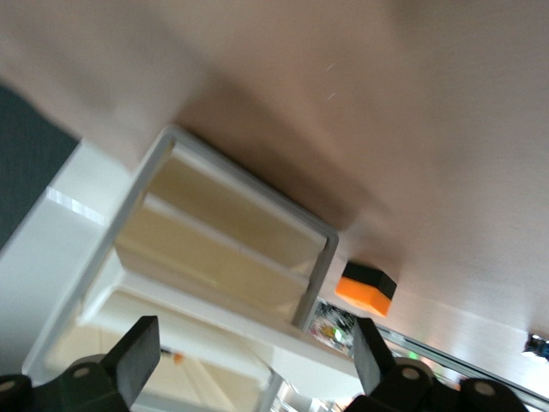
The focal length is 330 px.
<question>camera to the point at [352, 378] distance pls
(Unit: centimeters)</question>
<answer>28.5 centimeters.</answer>
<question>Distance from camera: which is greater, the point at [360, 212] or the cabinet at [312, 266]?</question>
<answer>The cabinet at [312, 266].</answer>
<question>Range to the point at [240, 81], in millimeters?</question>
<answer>252 millimeters.</answer>
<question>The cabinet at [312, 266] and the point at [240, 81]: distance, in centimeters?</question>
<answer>31.2 centimeters.</answer>
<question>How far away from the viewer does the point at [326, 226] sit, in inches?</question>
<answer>18.9 inches.</answer>
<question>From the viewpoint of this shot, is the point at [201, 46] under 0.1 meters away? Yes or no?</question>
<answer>No.</answer>
